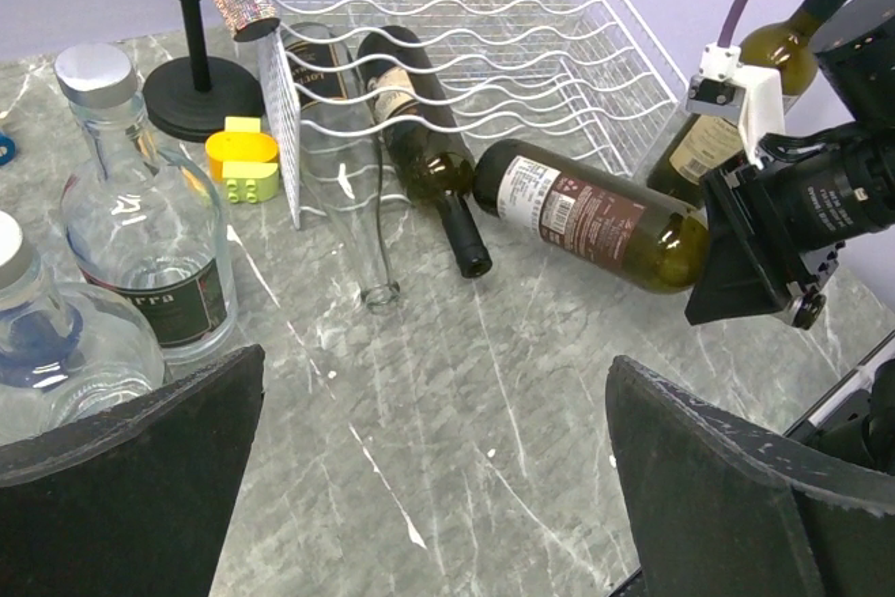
<question>To get the silver cap at column 97, row 78 out of the picture by the shortest sideways route, do I slide it right or left?</question>
<answer>left</answer>
<question>For the silver cap at column 97, row 78 to switch to the other side of the gripper, must it move left or right in the camera's view?</question>
<answer>right</answer>
<question>In a left-right flipped copy of this image, is the bottle at column 57, row 354 to the left or right of the gripper?</question>
<answer>right</answer>
